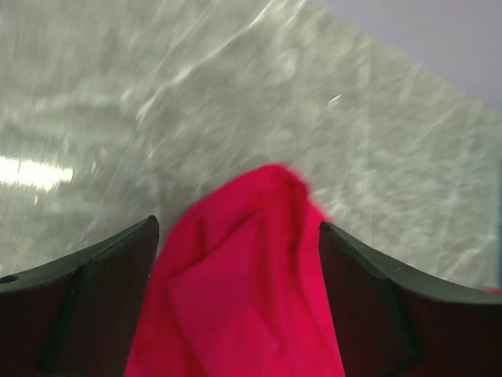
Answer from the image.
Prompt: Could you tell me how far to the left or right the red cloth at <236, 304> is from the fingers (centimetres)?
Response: 0.5 to the left

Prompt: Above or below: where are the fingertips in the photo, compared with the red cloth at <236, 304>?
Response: above

